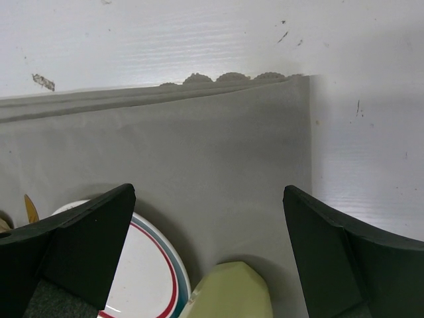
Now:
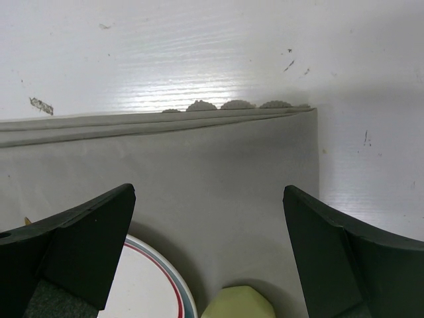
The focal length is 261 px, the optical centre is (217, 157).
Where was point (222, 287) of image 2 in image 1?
[216, 263]
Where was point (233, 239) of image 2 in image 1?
[227, 213]
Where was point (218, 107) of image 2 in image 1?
[214, 80]
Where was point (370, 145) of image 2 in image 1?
[362, 116]
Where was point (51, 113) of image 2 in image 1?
[52, 89]
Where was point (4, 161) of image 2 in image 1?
[6, 137]
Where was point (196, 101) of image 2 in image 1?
[192, 74]
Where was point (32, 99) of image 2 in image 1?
[34, 75]
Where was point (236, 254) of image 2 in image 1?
[230, 229]
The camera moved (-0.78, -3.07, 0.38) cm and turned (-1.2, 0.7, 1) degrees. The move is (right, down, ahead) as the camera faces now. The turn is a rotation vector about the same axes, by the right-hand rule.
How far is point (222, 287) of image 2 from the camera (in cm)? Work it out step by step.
Same point in image 1: (216, 263)
Lens distortion: small
Corrected for the turn = (216, 263) rotated by (1.2, -0.7, -1) degrees = (215, 257)
Disparity in y = 257 - 287 = -30 px
Pixels from centre = 257 - 157 = 100 px
Depth = (focal length · move down - pixels from centre · move ahead) / disparity = (261 · (-3.07) - 100 · 0.38) / (-30) = (-801.27 - 38) / (-30) = -839.27 / (-30) = 28.0 cm
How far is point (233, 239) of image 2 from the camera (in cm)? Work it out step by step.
Same point in image 1: (227, 213)
Lens distortion: small
Corrected for the turn = (227, 213) rotated by (1.2, -0.7, -1) degrees = (225, 207)
Disparity in y = 207 - 239 = -32 px
Pixels from centre = 207 - 157 = 50 px
Depth = (focal length · move down - pixels from centre · move ahead) / disparity = (261 · (-3.07) - 50 · 0.38) / (-32) = (-801.27 - 19) / (-32) = -820.27 / (-32) = 25.6 cm
